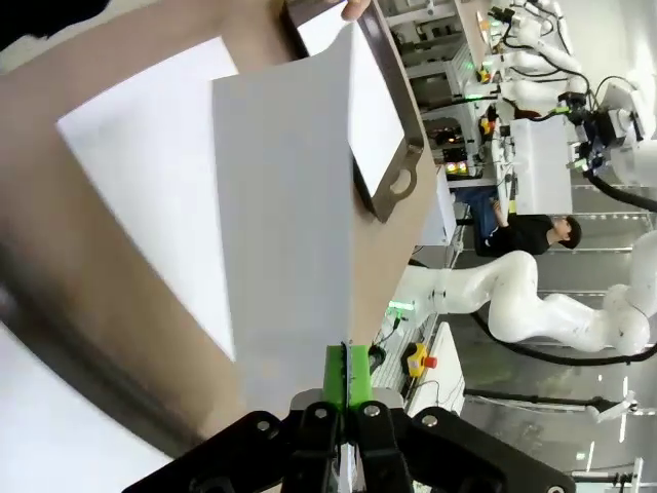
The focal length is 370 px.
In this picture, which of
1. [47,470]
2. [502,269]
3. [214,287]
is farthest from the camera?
[502,269]

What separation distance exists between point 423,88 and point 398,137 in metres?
1.871

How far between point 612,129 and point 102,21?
2.407ft

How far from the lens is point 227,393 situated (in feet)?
1.224

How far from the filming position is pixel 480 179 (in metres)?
2.354

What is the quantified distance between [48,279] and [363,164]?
1.598 ft

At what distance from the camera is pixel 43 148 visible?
0.713 ft

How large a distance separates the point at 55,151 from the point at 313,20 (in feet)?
1.350

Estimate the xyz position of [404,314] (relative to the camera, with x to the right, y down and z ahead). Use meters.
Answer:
(0.210, 0.173, 0.968)

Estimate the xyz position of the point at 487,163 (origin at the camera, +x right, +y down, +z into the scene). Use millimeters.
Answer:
(1068, -572, 2270)

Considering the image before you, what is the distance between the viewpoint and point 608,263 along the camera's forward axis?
322.5cm

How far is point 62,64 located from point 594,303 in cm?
409.4

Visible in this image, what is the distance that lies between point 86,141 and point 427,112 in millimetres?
2152

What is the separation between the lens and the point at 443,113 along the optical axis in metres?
2.048

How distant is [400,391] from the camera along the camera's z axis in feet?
3.710

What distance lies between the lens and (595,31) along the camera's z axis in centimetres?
292.1

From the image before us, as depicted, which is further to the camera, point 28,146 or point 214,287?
point 214,287

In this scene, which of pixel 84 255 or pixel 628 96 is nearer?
pixel 84 255

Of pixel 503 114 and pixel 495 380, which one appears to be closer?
pixel 503 114

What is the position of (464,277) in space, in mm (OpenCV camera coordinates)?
(340, 69, 872)

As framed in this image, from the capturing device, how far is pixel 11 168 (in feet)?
0.646

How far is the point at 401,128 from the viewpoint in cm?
72.0

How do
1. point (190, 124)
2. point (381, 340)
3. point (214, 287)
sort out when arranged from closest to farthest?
point (190, 124), point (214, 287), point (381, 340)
